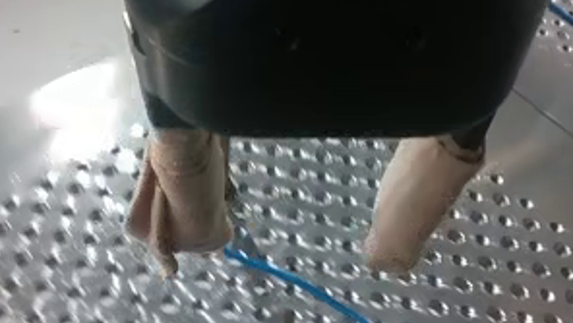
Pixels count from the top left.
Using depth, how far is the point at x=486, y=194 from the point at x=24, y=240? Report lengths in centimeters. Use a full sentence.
As the crow flies, the point at x=486, y=194 to the point at x=24, y=240 is 24.4 centimetres.
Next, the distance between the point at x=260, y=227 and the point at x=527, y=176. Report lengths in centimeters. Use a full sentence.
A straight line from the point at x=260, y=227 to the point at x=527, y=176 would be 16.0 centimetres long.
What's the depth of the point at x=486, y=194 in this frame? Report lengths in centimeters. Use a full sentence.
The camera is separated from the point at x=486, y=194 by 33.2 centimetres.
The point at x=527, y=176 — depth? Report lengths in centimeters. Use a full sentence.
Relative to the camera, the point at x=527, y=176 sits at a depth of 34.4 centimetres.
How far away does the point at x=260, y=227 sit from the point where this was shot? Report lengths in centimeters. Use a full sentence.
The photo places the point at x=260, y=227 at a depth of 30.0 centimetres.
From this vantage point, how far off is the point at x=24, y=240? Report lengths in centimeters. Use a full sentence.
The distance from the camera to the point at x=24, y=240 is 27.6 centimetres.
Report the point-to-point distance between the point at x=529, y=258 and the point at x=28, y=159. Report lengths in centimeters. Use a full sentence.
The distance separating the point at x=529, y=258 and the point at x=28, y=159 is roughly 26.7 centimetres.
